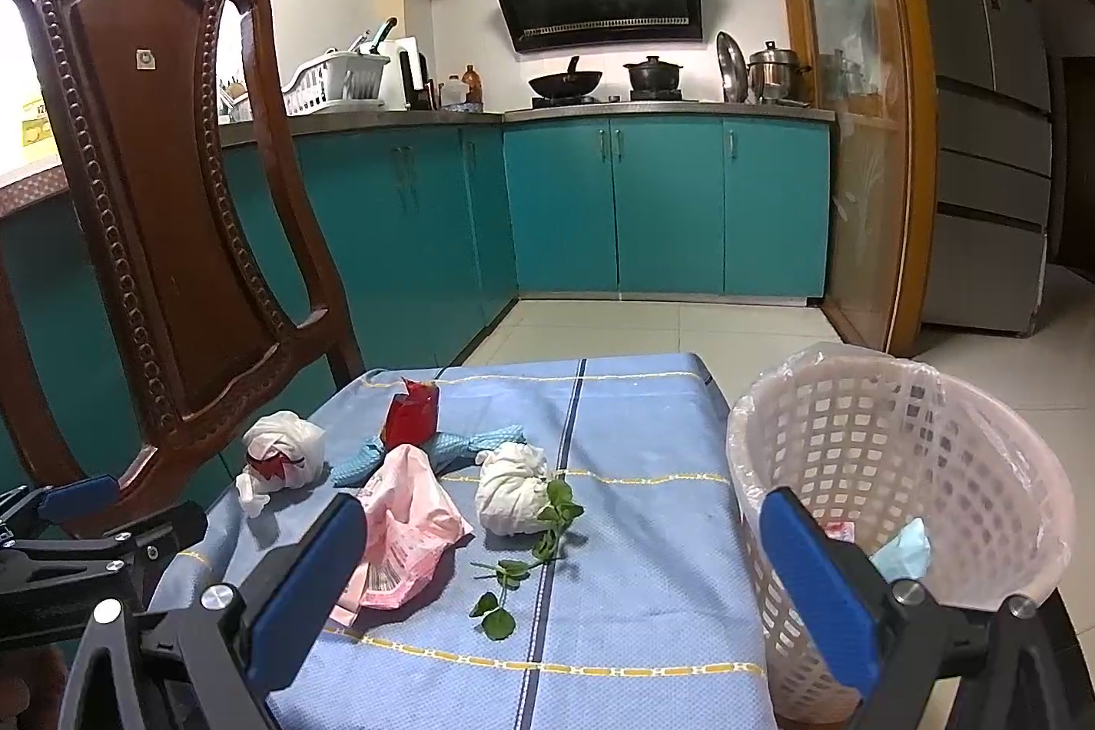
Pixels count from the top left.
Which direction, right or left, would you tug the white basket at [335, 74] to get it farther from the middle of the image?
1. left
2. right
1. left
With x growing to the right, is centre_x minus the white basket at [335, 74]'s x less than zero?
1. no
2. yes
1. no
